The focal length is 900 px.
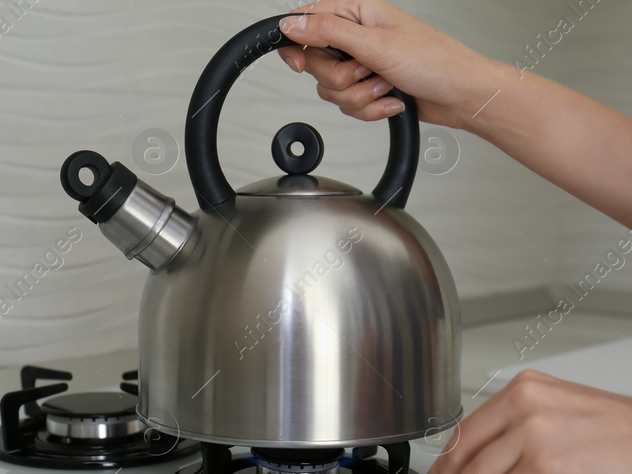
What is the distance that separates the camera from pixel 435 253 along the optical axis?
669 millimetres

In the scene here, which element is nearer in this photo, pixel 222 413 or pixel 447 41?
pixel 222 413

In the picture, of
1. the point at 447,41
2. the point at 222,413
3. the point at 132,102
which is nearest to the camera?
the point at 222,413

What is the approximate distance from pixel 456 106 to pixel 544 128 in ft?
0.24

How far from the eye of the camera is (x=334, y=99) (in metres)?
0.73

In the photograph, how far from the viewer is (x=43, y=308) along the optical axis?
3.24 feet

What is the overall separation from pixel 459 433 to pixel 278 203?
206 millimetres

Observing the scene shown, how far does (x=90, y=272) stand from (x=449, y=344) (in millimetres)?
522

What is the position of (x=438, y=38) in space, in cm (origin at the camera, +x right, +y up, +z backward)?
(10, 16, -72)

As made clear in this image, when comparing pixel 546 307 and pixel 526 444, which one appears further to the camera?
pixel 546 307

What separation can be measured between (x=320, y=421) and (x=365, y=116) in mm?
254

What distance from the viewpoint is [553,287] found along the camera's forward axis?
1771mm

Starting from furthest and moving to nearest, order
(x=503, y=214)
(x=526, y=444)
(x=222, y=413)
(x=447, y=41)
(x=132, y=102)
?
1. (x=503, y=214)
2. (x=132, y=102)
3. (x=447, y=41)
4. (x=222, y=413)
5. (x=526, y=444)

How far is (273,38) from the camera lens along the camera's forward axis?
645 mm

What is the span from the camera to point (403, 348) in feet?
1.99

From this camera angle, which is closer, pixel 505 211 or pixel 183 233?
pixel 183 233

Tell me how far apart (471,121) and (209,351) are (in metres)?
0.31

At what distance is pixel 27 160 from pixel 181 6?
274mm

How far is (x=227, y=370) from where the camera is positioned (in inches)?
23.1

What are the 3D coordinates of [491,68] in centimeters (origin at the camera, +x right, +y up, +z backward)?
(14, 14, -73)

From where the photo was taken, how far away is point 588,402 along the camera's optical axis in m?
0.49

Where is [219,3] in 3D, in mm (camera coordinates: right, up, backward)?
(-120, 289, -1134)

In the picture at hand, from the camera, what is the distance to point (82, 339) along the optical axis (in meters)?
1.02
